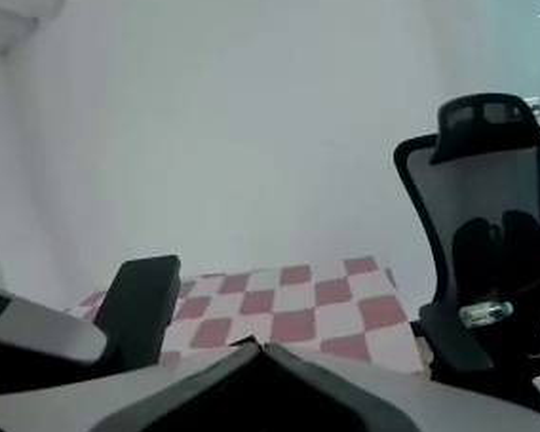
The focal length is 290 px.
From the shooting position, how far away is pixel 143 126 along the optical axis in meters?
1.224

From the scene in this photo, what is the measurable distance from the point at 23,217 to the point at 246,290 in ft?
5.197

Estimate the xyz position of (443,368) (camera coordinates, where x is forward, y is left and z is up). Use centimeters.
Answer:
(44.4, -31.1, -27.3)

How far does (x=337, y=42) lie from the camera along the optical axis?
100.2 cm

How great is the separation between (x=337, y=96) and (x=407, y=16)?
16.98 inches

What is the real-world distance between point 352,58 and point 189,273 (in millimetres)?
1219

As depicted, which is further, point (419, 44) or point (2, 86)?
point (2, 86)

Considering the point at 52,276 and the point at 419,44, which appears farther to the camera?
the point at 52,276

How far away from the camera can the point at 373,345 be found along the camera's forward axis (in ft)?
1.197

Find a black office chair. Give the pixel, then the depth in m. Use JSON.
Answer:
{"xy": [499, 221], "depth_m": 0.738}

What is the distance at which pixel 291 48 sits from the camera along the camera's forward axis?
103.6 centimetres

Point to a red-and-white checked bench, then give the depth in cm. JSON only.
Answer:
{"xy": [299, 295], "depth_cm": 53.6}

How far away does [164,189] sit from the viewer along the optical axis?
1.297m

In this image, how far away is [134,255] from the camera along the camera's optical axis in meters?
1.439

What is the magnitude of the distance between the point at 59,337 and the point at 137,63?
53.79 inches

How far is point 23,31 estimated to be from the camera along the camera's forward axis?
109.0 centimetres

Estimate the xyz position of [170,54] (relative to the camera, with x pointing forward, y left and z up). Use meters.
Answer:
(1.108, 0.433, 0.704)

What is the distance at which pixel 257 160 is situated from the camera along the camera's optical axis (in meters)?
1.190

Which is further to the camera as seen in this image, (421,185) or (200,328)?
(421,185)
